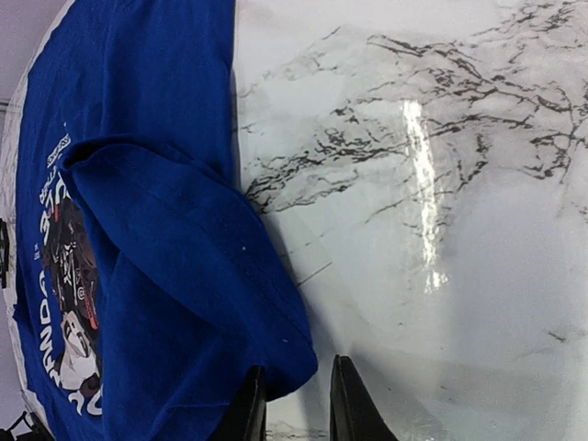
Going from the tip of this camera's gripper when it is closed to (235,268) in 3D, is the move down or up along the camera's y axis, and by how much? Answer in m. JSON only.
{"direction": "up", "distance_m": 0.034}

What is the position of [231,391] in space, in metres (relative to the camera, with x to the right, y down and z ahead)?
(-0.021, 0.066, 0.108)

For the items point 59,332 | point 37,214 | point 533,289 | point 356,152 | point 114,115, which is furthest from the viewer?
point 37,214

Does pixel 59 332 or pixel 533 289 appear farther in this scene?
pixel 59 332

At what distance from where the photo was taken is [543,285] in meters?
0.069

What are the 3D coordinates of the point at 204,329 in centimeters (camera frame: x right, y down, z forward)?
(-3.2, 4.4, 11.8)

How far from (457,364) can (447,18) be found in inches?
4.41

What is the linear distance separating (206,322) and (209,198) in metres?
0.048

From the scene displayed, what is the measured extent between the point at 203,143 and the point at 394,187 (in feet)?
0.270

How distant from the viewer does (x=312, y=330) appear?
10.8cm

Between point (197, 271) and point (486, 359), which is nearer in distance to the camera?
point (486, 359)

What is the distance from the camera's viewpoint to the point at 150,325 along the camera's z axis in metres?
0.114

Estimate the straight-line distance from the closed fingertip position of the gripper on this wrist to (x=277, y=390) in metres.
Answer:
0.015

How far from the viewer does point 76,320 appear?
22.0 cm

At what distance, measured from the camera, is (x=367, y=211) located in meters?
0.099

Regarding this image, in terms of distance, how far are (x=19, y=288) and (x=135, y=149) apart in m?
0.385

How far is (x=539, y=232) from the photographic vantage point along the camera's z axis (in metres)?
0.070

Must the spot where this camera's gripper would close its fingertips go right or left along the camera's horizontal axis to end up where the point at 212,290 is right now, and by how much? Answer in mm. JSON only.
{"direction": "left", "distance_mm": 28}

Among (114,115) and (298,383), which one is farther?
(114,115)

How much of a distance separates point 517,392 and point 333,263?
77 millimetres

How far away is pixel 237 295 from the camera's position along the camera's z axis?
0.107 metres

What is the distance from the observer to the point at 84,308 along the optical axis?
0.205 meters

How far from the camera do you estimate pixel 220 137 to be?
127mm

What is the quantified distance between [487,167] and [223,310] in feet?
0.327

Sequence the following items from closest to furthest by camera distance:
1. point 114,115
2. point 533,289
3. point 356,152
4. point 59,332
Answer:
point 533,289
point 356,152
point 114,115
point 59,332

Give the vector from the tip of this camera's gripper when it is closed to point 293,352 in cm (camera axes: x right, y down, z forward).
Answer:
(0.1, -0.6, 0.8)

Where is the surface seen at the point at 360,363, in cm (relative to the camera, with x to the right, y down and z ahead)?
(2.5, 4.9, 9.8)
